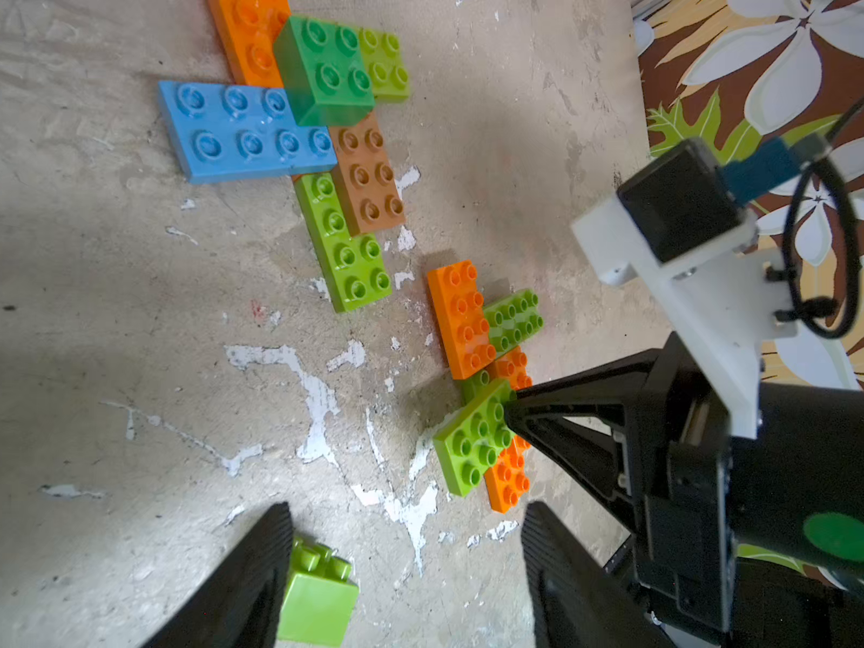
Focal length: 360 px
fingertip-to-orange plate @ (458, 300) lateral offset: right by 2.7 cm
Euclidean distance to the square lime brick @ (350, 257) from fingertips: 11.9 cm
the orange plate @ (458, 300) axial distance ahead of gripper: 13.1 cm
